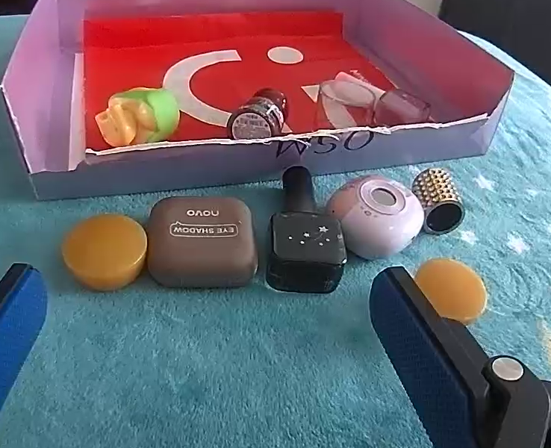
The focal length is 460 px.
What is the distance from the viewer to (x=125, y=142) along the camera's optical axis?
0.236m

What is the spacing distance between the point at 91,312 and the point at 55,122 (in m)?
0.154

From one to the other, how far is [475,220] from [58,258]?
23.0 centimetres

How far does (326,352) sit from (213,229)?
7.2cm

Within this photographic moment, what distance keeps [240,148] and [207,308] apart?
0.079m

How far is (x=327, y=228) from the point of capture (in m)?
0.211

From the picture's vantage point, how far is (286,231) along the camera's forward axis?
0.206 m

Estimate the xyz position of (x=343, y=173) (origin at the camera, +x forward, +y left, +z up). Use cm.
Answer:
(27.7, -4.1, 3.0)

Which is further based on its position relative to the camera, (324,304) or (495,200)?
(495,200)

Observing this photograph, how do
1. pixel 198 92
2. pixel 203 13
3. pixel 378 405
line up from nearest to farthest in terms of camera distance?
pixel 378 405 < pixel 198 92 < pixel 203 13

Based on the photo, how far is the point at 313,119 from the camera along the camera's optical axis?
0.317m

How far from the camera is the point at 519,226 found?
0.861 feet

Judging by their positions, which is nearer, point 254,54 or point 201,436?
point 201,436

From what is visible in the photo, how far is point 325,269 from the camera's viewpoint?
198 millimetres

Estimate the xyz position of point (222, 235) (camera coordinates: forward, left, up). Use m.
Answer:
(0.201, 0.023, -0.005)

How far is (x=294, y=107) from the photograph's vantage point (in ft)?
1.079

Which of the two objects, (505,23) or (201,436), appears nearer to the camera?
(201,436)

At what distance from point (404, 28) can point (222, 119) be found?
0.204 meters

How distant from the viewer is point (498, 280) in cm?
22.7

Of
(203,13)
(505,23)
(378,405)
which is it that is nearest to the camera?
(378,405)

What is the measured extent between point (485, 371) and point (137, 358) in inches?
5.17

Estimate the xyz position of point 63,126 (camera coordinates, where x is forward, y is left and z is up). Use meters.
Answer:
(0.269, 0.136, 0.060)

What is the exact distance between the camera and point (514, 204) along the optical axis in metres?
0.278
